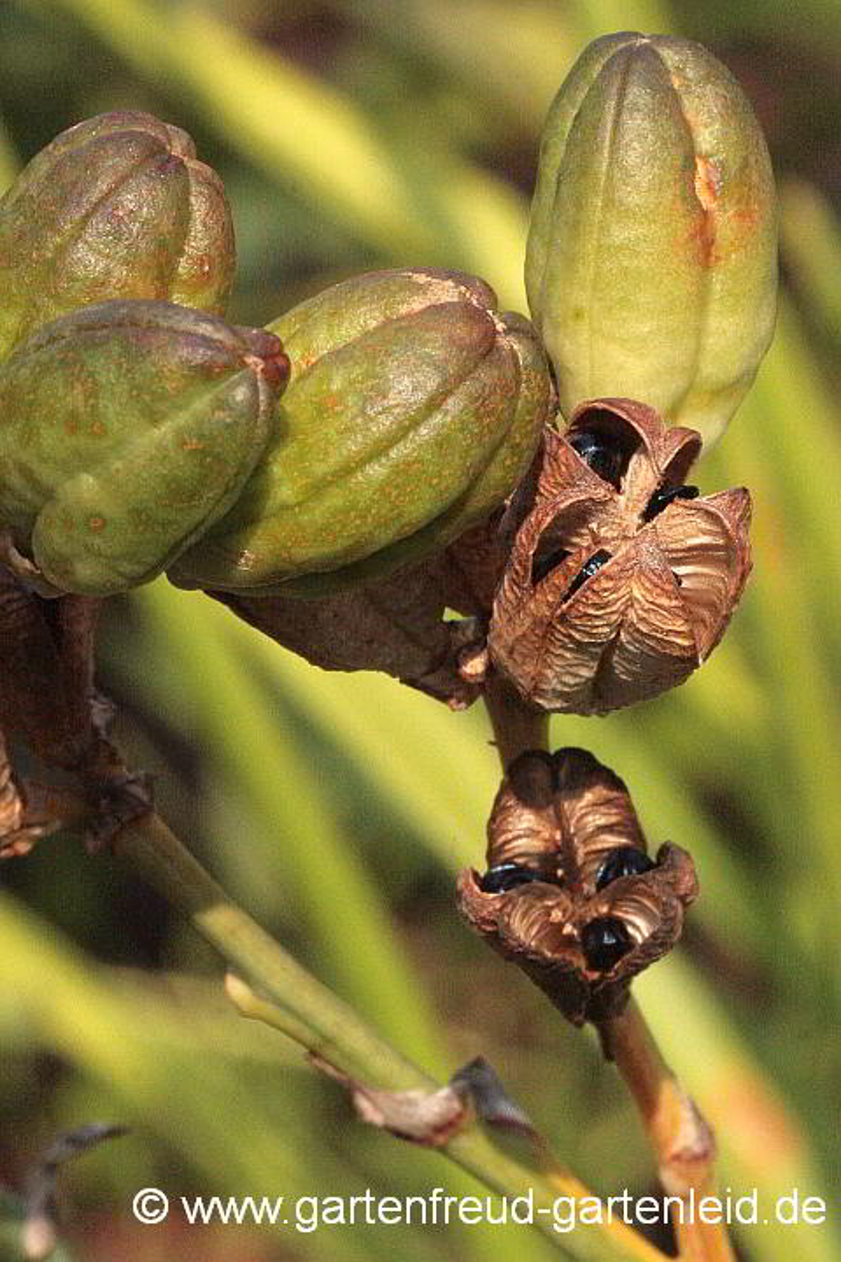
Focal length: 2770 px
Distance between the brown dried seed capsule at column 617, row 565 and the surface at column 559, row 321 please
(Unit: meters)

They're about 0.02m apart.

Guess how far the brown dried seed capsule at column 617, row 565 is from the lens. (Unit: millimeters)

The brown dried seed capsule at column 617, row 565 sits about 194mm away.

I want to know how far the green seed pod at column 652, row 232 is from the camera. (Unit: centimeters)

Approximately 20cm.

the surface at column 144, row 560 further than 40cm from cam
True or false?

False.

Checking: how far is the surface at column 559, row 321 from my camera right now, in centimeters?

The depth is 21cm.

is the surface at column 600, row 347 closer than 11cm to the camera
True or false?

False.

